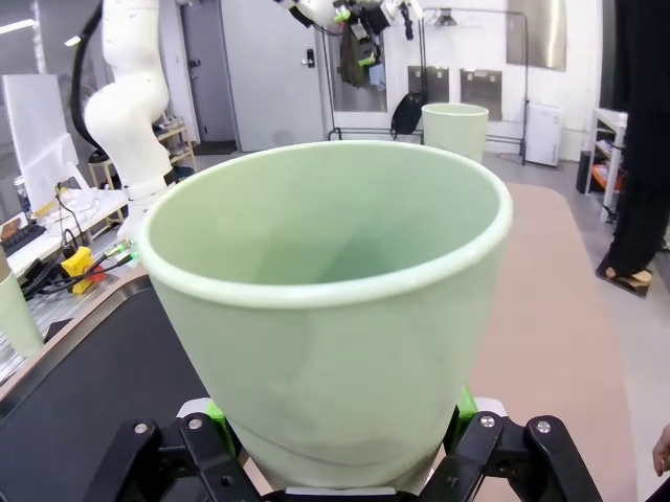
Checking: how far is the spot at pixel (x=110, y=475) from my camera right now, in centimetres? Seen from the camera, the spot at pixel (x=110, y=475) lies at a depth of 7.1 centimetres.
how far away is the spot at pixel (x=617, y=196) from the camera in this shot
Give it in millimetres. Seen from the camera, the spot at pixel (x=617, y=196) lies at a depth of 2142 millimetres.
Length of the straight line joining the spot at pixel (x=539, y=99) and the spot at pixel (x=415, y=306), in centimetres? The estimated distance from the spot at pixel (x=415, y=306) to the spot at pixel (x=539, y=99) is 397.7 centimetres.
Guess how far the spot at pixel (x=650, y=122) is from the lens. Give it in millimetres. Relative to the camera, the spot at pixel (x=650, y=122) sits at a depth of 1226 millimetres.
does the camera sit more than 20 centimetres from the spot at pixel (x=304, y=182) Nope
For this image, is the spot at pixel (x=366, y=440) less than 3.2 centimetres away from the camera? Nope
